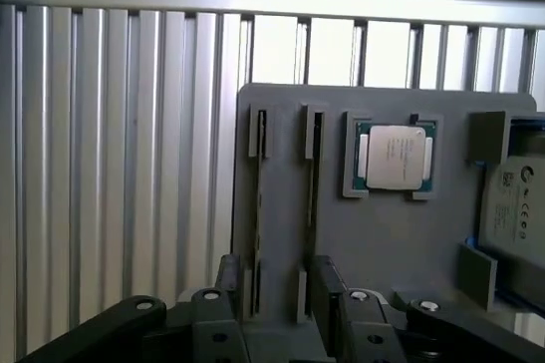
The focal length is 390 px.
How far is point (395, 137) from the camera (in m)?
0.26
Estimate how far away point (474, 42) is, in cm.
27.7
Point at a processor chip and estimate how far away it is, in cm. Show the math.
Location: (397, 154)
Edge pixels: (396, 126), (396, 189)
Apparent size = 189 - 126 = 63 px
True size ~ 4.3 cm
Distance = focal length * true size / apparent size = 390 * 4.3 / 63 = 26.6 cm
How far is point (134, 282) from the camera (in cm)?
28.9
